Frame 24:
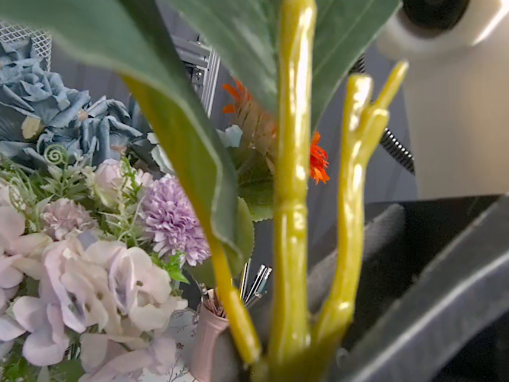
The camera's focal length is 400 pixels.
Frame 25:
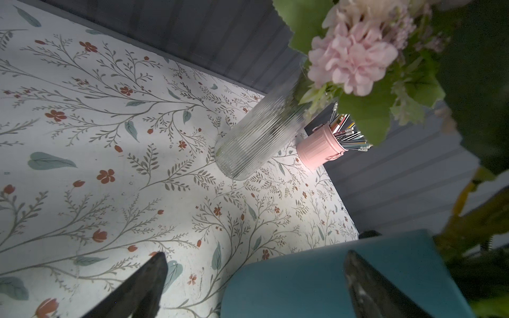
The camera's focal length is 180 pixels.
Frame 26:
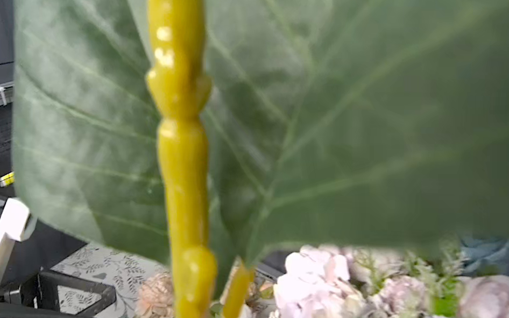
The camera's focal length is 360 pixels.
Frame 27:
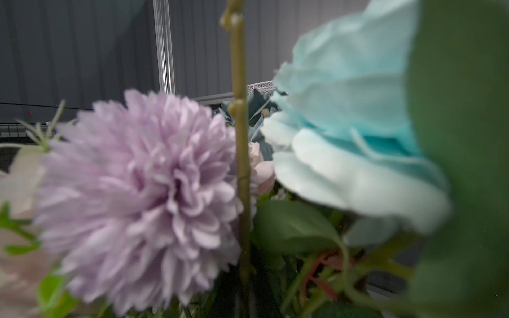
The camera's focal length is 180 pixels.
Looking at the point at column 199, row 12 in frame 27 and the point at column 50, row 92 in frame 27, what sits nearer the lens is the point at column 50, row 92 in frame 27.
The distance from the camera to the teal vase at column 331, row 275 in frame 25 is 14.3cm.
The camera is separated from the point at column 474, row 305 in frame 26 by 25.5cm.
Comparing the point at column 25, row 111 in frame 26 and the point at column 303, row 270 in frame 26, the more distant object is the point at column 303, row 270 in frame 26.
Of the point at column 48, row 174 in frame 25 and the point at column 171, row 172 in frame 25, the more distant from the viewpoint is the point at column 171, row 172 in frame 25.
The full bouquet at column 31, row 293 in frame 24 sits 21.3cm from the camera.
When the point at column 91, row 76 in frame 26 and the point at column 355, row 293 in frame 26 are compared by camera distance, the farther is the point at column 355, row 293 in frame 26.
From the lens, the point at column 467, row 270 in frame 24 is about 7.0cm away.
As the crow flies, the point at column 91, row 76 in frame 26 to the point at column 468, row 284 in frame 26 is 28.3cm.
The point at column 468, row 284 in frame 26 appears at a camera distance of 27.1cm.
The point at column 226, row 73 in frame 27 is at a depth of 57.8cm.
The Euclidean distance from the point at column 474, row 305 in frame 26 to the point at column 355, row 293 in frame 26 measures 7.2cm.
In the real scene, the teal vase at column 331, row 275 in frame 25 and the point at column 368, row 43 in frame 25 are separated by 15.2cm, point to point.
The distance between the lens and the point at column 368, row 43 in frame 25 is 8.6cm.
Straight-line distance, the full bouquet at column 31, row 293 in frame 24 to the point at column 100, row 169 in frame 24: 9.4cm.
